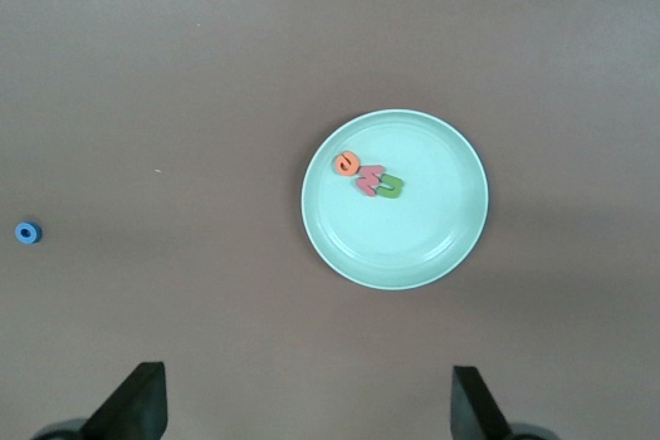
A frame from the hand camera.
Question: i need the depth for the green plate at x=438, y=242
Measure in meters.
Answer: 0.545

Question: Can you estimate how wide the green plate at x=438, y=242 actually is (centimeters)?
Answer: 19.8

